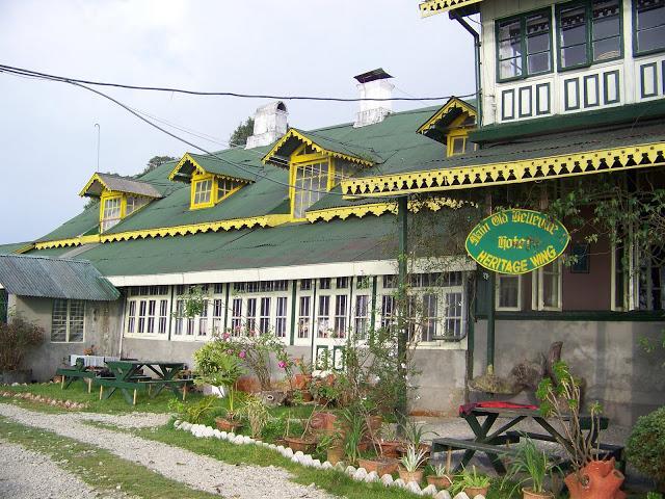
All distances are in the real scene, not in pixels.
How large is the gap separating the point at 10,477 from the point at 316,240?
9108 millimetres

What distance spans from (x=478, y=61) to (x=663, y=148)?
5.34 m

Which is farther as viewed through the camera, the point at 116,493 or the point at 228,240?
the point at 228,240

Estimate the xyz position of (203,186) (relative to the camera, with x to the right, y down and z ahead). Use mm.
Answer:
(-3967, -1928, 22859)

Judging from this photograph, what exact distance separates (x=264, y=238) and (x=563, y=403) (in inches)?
387

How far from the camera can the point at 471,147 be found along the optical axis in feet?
51.4

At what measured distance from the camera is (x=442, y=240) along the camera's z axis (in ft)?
42.2

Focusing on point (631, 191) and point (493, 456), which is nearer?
point (493, 456)

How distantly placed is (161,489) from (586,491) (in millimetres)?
4321

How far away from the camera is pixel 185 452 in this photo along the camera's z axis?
10141 millimetres

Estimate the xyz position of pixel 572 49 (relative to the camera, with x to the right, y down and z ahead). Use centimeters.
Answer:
(399, -333, 1241)

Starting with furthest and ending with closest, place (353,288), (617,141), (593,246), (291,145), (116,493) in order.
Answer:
(291,145), (353,288), (593,246), (617,141), (116,493)

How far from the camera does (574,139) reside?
452 inches

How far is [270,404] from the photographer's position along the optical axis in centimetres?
1387

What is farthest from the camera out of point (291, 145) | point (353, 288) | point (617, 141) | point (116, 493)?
point (291, 145)

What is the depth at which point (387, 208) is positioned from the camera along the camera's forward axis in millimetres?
16156

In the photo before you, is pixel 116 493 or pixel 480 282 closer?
pixel 116 493

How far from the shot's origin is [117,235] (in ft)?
78.7

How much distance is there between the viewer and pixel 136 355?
20672 millimetres

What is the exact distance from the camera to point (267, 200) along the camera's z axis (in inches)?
802

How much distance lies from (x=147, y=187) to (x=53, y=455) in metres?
17.3

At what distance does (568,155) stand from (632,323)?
3.05 metres

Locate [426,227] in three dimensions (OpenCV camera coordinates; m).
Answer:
(1.66, -0.39, 13.15)
